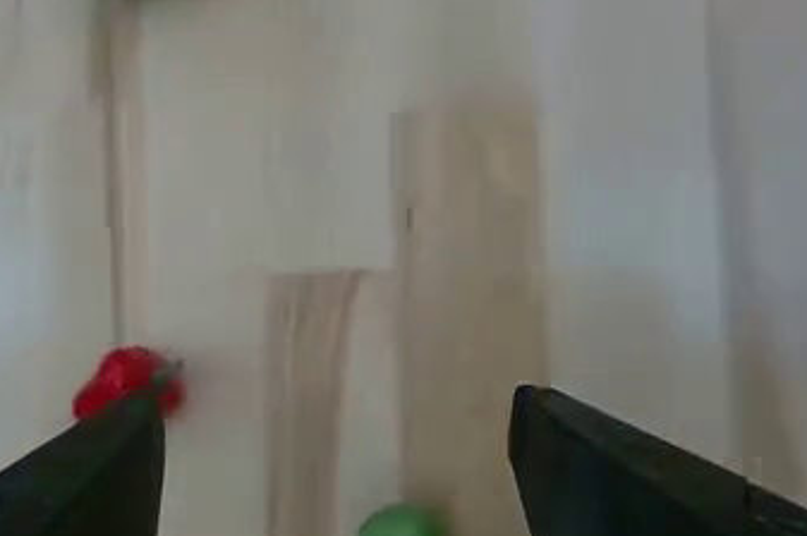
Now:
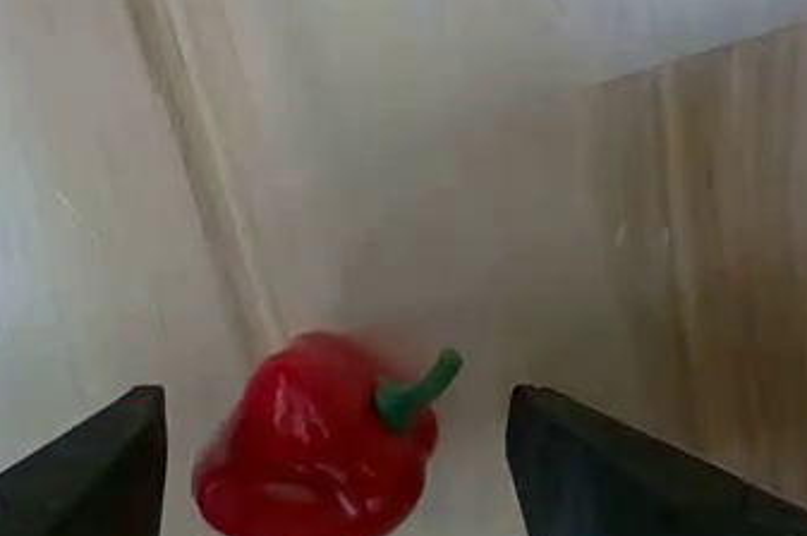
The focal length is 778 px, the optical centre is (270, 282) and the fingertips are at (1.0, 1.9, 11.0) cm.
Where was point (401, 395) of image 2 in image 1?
[161, 373]
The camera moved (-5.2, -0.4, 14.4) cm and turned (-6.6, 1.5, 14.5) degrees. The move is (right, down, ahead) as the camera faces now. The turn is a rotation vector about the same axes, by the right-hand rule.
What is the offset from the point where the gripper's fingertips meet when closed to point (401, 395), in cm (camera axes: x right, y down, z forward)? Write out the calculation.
Match in image 1: (161, 373)
Lens distortion: small
Corrected for the turn = (161, 373) rotated by (6.6, -1.5, -14.5) degrees = (156, 311)
Disparity in x = 156 - 401 = -245 px
Pixels from centre = 156 - 270 = -114 px
Depth = (focal length · move right - pixels from centre · move ahead) / disparity = (778 · (-5.2) - (-114) · 14.4) / (-245) = (-4045.6 - (-1641.6)) / (-245) = -2404 / (-245) = 9.8 cm
Right of the camera = (x - centre x) · depth / focal length = (401 - 270) · 9.8 / 778 = 1.7 cm
Down from the camera = (y - centre y) · depth / focal length = (395 - 282) · 9.8 / 778 = 1.4 cm
Offset = (right, down, depth) - fingertips = (1.7, 1.4, 9.8) - (1.0, 1.9, 11.0) = (0.7, -0.5, -1.2) cm
Between the fingers? yes
